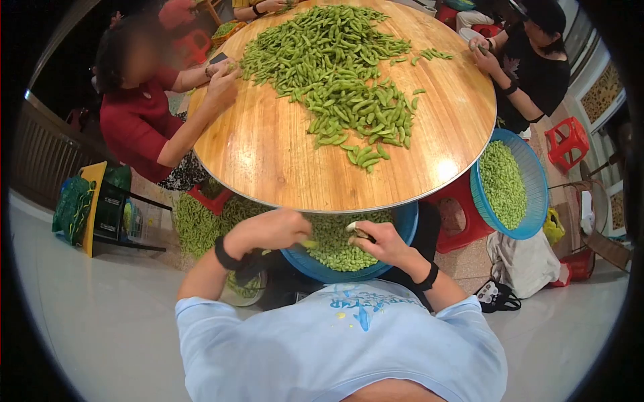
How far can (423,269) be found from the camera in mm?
338

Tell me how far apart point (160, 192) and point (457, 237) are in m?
2.256

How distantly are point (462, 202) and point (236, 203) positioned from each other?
1.192 m

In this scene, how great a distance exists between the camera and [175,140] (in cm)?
48.1

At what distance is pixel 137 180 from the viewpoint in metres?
1.535

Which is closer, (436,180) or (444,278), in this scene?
(444,278)

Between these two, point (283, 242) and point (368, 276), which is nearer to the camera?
point (283, 242)

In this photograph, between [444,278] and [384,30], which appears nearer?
[444,278]

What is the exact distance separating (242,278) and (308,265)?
24.6cm

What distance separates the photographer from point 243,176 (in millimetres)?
476

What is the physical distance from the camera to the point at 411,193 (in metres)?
0.409

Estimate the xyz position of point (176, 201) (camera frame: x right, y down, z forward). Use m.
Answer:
(-1.216, 0.061, 1.362)

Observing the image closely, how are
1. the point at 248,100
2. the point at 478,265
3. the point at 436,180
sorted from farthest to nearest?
the point at 478,265 → the point at 248,100 → the point at 436,180

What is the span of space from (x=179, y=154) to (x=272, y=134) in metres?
0.314

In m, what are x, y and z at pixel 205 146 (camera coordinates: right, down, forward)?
(-0.354, -0.140, 0.523)

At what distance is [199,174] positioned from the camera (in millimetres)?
789

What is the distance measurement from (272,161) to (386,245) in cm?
31.7

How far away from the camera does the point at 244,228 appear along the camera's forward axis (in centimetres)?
29.3

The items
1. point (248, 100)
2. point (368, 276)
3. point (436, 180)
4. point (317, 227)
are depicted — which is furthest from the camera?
point (317, 227)

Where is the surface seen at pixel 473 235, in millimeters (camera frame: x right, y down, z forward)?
(618, 172, 683)

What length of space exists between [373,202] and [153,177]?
3.156 ft

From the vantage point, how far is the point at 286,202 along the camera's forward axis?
44.2 cm

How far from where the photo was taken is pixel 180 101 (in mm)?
1657
